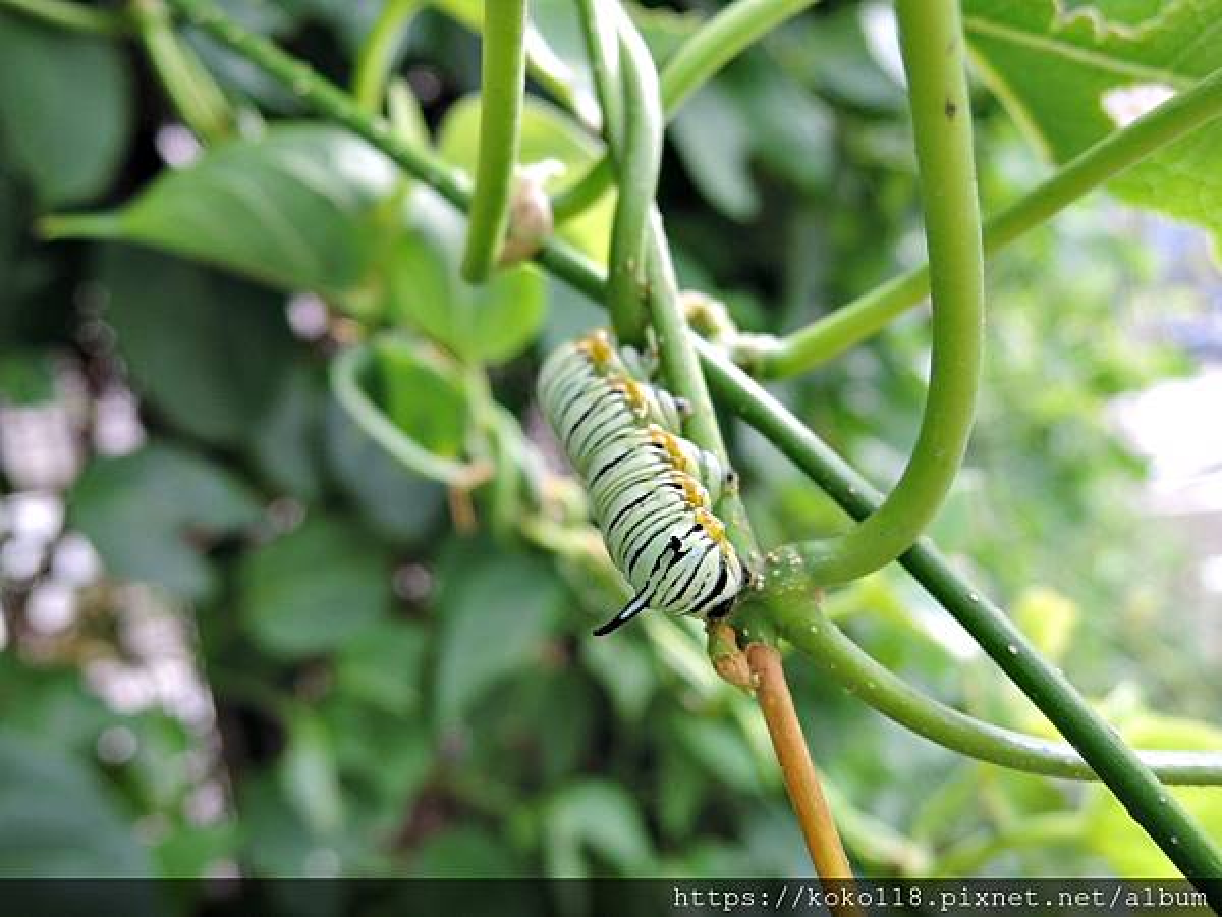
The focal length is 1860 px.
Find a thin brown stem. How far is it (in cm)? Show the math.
Position in the image: (799, 769)
Opposite edges: (756, 644), (848, 913)
Span in pixels = sqrt((848 - 756)**2 + (913 - 644)**2) = 284 px
Actual span ~ 2.5 cm
Distance from the camera = focal length * actual span / span in pixels = 1860 * 2.5 / 284 = 16.4 cm
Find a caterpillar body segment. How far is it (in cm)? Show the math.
Position in the image: (642, 481)
Opposite edges: (573, 343), (709, 616)
Span in pixels = sqrt((709 - 573)**2 + (616 - 343)**2) = 305 px
Actual span ~ 2.9 cm
Distance from the camera = focal length * actual span / span in pixels = 1860 * 2.9 / 305 = 17.7 cm
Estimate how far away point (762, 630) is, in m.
0.173
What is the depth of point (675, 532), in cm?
16.9
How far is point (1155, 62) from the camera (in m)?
0.228
